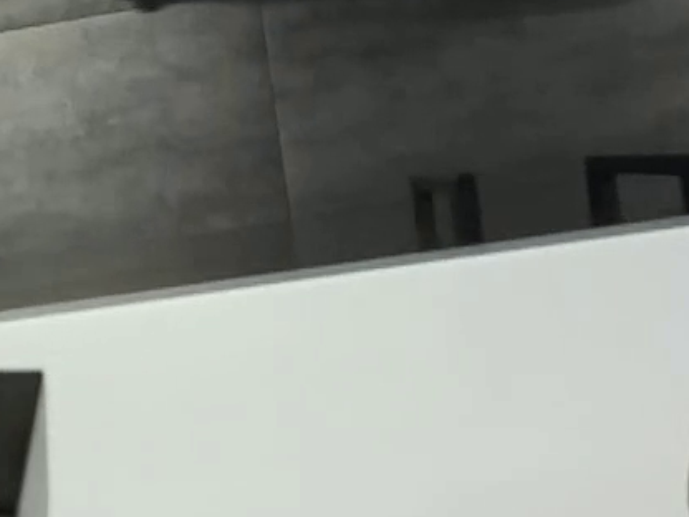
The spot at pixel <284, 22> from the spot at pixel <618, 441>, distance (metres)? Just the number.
0.94

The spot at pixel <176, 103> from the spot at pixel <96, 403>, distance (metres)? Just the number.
0.90

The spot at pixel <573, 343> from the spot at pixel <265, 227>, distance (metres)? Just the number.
0.91

